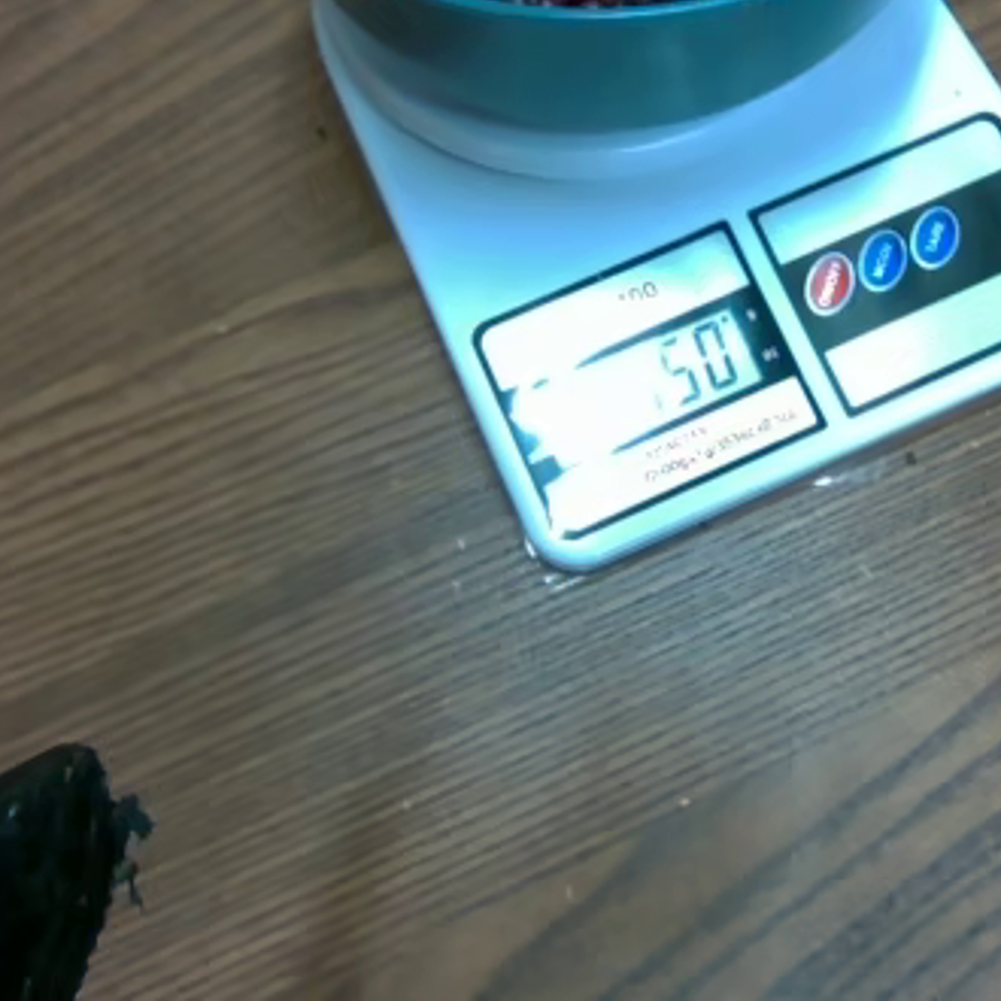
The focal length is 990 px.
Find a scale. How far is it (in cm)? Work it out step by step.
Location: (750, 283)
Endpoints: (425, 293), (977, 57)
Size in the image = √((977 - 425)² + (293 - 57)²) = 600 px
True size ≈ 15.0 cm
Depth = focal length × true size / size in the image = 990 × 15.0 / 600 = 24.8 cm
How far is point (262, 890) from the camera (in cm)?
22.1
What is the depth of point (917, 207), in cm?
23.9
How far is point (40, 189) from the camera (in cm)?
27.2
